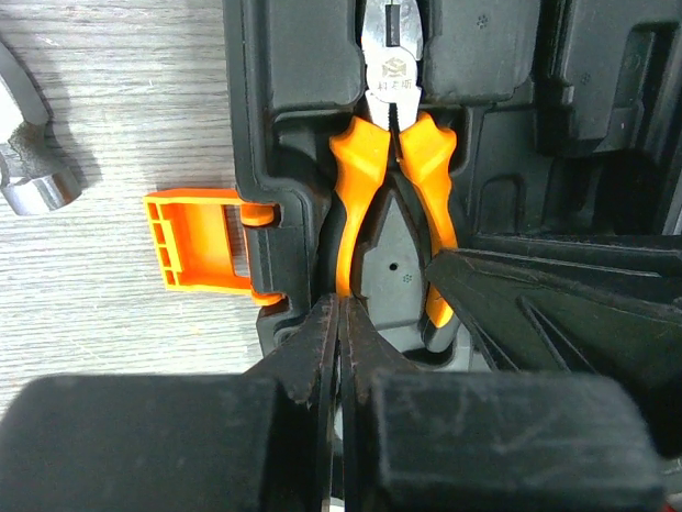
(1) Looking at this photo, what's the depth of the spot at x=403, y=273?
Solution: I'd say 158 mm.
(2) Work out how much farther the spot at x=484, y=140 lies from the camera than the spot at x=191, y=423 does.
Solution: Around 117 mm deeper.
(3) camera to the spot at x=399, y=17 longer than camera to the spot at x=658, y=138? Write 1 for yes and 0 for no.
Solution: 0
